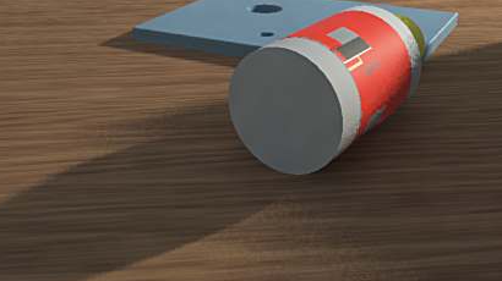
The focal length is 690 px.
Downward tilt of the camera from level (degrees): 25
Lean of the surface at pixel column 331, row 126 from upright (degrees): 0
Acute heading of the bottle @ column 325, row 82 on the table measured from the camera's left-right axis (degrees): 55
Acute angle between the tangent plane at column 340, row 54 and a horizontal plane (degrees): 35
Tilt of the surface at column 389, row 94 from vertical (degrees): 2
